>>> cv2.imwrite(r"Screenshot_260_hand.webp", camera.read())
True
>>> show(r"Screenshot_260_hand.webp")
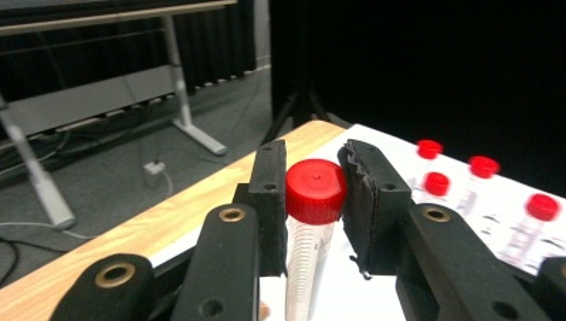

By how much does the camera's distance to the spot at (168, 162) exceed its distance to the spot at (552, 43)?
0.87 metres.

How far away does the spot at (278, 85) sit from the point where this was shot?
1.50 metres.

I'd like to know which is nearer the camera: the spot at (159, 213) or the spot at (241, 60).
The spot at (159, 213).

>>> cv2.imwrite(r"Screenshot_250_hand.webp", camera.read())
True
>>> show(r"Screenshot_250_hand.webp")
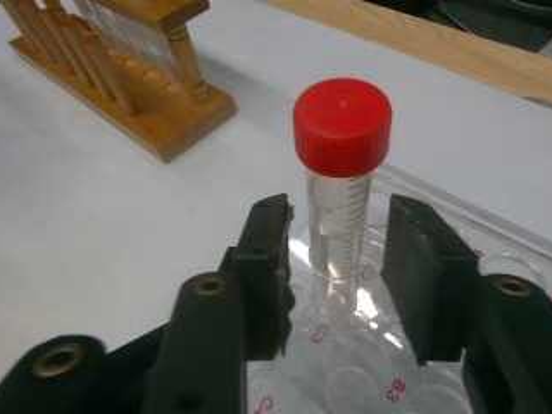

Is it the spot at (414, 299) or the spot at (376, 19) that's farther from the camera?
The spot at (376, 19).

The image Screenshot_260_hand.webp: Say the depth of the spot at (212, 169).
1.51 metres.

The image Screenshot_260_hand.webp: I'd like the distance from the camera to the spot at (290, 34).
1.36 metres.

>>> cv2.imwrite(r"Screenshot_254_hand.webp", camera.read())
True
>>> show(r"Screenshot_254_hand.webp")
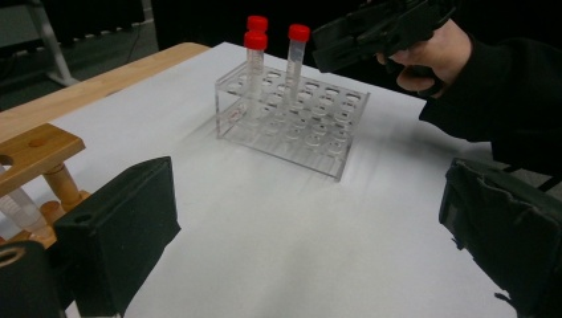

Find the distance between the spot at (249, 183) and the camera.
0.30 metres.

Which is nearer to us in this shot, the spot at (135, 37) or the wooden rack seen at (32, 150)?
The wooden rack seen at (32, 150).

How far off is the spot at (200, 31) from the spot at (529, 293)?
1.61 metres.

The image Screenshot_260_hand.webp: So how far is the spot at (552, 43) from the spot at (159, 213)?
0.90 metres.

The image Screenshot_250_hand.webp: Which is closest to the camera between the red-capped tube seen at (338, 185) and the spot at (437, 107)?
The red-capped tube seen at (338, 185).

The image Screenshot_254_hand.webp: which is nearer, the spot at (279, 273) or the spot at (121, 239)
The spot at (121, 239).

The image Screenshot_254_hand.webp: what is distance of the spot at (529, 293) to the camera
0.06 metres.

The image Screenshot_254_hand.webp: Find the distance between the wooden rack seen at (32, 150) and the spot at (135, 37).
2.35 metres.

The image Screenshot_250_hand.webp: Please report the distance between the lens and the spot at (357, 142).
0.07 metres.

